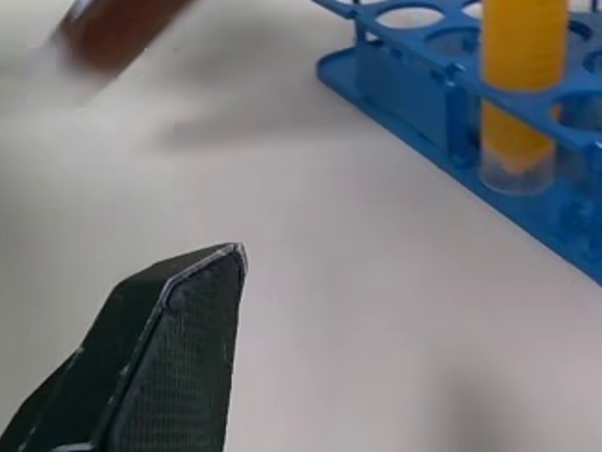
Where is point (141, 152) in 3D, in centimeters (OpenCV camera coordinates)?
(-6.4, -3.0, 31.3)

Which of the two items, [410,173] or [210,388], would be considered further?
[410,173]

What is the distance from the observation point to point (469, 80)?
24.1 centimetres

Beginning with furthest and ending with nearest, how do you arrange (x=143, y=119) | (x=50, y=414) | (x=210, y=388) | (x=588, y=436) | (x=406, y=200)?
(x=143, y=119)
(x=406, y=200)
(x=588, y=436)
(x=210, y=388)
(x=50, y=414)

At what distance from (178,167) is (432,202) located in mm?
104

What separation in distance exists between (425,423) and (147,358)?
0.408 ft

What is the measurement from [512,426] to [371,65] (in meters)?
0.181

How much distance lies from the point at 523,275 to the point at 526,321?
0.021 metres

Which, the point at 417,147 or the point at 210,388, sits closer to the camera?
the point at 210,388

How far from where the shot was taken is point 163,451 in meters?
0.073

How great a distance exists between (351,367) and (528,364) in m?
0.049

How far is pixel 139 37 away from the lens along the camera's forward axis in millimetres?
273

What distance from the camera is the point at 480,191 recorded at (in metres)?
0.257

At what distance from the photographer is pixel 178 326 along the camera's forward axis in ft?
0.261

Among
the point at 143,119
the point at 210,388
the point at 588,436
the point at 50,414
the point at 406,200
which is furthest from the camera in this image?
the point at 143,119

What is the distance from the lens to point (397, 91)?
301 millimetres

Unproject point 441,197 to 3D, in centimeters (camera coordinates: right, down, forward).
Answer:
(5.1, -1.0, 26.2)

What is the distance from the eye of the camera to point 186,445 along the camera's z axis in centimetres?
7.8

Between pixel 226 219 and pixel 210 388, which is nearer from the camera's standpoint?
pixel 210 388

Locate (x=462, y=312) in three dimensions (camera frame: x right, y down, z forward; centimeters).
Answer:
(4.8, 2.6, 21.2)

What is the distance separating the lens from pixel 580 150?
0.200 metres

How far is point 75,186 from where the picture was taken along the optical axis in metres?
0.299

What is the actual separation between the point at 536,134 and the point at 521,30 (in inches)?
1.39
